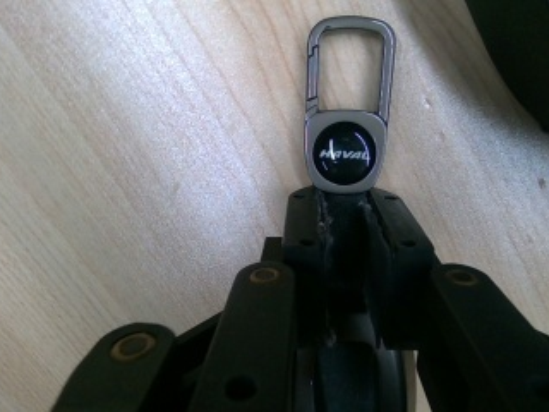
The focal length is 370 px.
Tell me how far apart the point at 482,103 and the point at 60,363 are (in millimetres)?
151

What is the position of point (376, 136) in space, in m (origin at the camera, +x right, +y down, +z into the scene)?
(0.023, -0.015, 0.081)

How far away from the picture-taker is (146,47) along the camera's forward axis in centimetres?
9.8

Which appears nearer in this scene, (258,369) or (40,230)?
(258,369)

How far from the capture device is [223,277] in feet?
0.375

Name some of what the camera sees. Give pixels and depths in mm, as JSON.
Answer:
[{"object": "metal carabiner keychain", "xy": [347, 129], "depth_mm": 79}]

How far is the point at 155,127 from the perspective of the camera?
0.104 metres

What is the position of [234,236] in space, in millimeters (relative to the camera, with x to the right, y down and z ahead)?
(-11, 9, 110)

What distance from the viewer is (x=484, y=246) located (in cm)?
10.4

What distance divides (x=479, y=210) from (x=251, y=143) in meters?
0.067

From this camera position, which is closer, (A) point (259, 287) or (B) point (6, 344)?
(A) point (259, 287)

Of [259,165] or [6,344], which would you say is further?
[6,344]

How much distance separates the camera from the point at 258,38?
9.5 cm

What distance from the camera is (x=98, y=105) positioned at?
4.08 inches

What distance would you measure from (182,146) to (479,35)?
8.2 centimetres

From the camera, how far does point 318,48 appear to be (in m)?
0.093

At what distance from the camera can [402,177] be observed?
0.330 feet

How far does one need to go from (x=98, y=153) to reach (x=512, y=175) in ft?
0.376
